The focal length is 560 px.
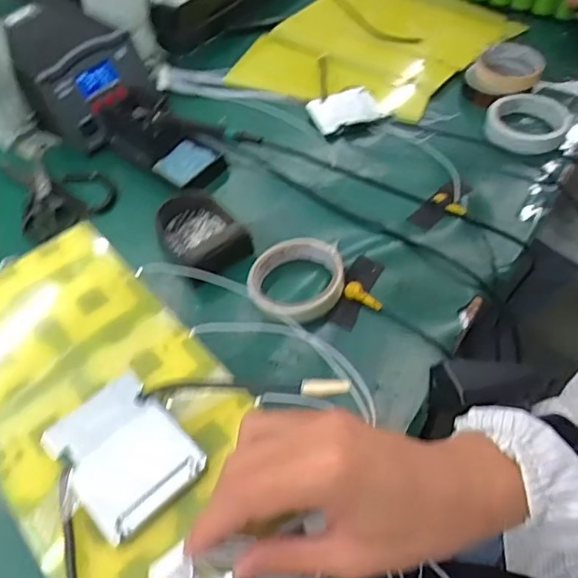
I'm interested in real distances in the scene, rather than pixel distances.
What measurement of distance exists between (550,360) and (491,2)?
2.875 ft

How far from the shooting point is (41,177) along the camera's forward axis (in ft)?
2.151

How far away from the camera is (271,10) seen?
0.862 m

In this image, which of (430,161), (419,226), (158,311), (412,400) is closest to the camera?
(158,311)

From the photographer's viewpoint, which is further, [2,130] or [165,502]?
[2,130]

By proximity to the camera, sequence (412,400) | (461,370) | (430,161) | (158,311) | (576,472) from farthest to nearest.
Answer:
(430,161) > (412,400) > (158,311) > (461,370) > (576,472)

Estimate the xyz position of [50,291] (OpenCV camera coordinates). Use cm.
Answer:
(-16.8, 0.2, 40.0)

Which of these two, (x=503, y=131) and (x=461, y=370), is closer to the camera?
(x=461, y=370)

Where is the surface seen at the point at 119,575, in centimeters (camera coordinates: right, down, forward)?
(-8.5, 14.3, 28.3)

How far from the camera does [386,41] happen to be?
81.5 cm

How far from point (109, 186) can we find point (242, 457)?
0.467 m

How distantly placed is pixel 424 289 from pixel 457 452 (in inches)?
10.92

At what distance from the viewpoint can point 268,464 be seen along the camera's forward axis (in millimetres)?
262

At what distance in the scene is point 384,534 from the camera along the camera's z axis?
0.836 ft

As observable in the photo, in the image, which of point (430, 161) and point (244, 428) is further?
point (430, 161)

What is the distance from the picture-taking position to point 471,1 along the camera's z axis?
0.892 m

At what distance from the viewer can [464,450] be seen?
0.298m

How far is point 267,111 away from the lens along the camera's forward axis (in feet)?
2.421

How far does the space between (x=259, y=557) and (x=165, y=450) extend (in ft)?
0.257

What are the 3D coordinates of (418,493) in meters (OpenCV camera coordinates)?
(0.059, 0.094, 0.257)

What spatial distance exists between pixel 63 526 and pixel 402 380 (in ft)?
0.976

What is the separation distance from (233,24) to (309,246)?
0.464m

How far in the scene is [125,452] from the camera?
1.029 feet
